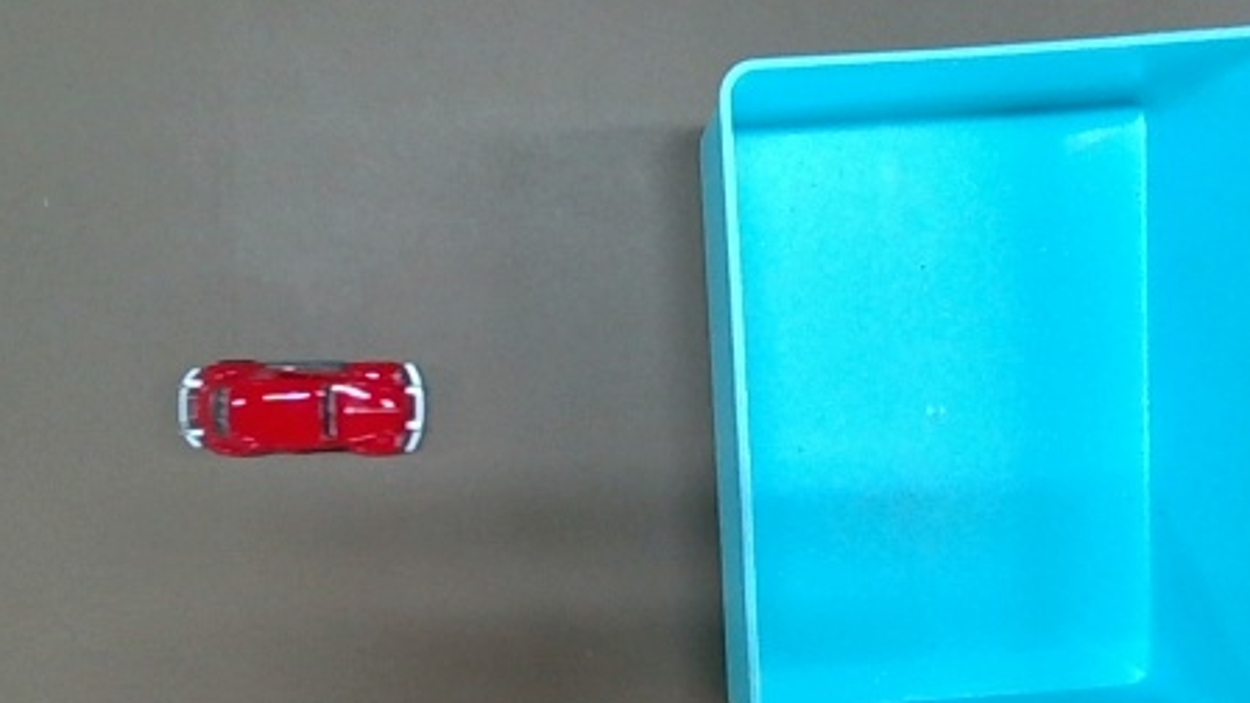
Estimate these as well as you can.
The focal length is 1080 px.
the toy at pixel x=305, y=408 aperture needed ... 4.3 cm
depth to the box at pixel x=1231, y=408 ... 48.5 cm
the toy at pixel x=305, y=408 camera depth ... 51.6 cm
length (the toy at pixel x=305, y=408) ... 12.4 cm
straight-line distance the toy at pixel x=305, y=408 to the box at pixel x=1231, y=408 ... 42.6 cm
